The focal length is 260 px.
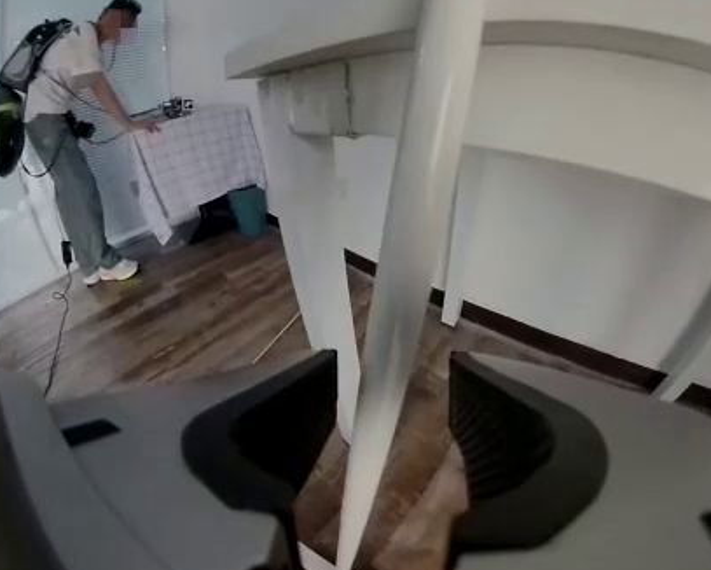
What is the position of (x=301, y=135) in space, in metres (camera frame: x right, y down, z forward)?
(-0.049, -0.123, 0.198)

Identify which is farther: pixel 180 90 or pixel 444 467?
pixel 180 90

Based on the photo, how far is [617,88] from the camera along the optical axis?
1.81 inches

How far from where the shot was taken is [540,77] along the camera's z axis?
6.3 cm

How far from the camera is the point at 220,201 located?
1.621 meters

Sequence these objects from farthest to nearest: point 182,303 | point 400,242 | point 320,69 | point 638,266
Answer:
point 182,303 > point 638,266 > point 320,69 > point 400,242

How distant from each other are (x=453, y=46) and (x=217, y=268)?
141.1 cm

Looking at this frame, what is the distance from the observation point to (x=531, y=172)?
1.639 feet

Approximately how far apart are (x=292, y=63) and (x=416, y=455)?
2.460ft

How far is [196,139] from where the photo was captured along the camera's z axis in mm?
1107

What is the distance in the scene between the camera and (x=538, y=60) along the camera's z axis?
0.059 metres

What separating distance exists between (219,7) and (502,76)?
6.230 feet

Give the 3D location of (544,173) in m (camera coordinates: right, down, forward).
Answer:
(0.440, -0.245, 0.481)

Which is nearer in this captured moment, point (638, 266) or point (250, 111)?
point (638, 266)

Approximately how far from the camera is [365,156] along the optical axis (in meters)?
0.829

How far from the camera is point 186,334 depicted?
0.941 m

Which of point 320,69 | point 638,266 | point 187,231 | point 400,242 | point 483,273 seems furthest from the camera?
point 187,231

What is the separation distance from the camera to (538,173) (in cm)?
48.9

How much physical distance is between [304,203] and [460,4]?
0.675 ft

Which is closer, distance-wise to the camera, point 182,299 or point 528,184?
point 528,184

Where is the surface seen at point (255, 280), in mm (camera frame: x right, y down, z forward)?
(-444, -11, 1174)

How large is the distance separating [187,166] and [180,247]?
51.4 cm

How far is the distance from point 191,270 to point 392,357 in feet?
4.740
